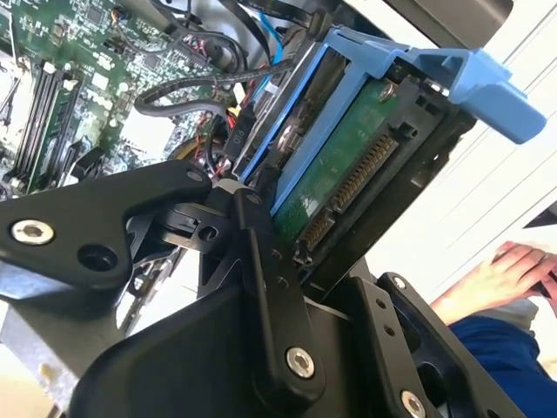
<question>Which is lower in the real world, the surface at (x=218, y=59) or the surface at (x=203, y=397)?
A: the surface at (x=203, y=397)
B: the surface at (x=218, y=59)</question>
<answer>B</answer>
